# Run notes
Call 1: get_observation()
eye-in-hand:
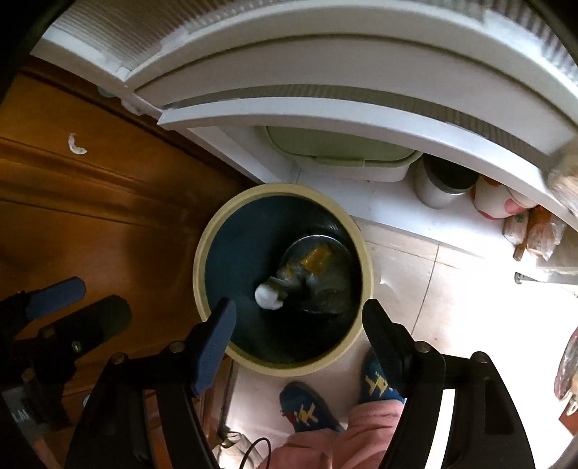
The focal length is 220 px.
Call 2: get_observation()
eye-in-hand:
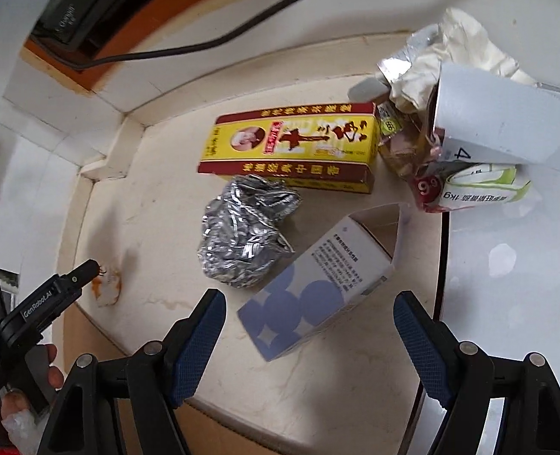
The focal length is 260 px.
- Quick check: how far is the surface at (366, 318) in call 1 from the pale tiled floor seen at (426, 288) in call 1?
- 37.7cm.
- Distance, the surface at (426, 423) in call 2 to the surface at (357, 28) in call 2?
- 26.0cm.
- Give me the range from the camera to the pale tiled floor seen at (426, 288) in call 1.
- 39.1cm.
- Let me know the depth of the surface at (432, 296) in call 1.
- 38.5cm.
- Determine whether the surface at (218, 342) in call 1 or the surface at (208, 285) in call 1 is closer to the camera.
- The surface at (218, 342) in call 1.
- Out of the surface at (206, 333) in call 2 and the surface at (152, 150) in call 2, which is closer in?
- The surface at (206, 333) in call 2.
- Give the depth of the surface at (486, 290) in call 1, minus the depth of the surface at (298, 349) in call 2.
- 20.5cm.
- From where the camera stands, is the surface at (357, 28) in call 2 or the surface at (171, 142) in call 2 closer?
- The surface at (357, 28) in call 2.
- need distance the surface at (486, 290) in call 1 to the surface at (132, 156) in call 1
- 63.1cm.
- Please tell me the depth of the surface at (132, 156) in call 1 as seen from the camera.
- 16.3cm.
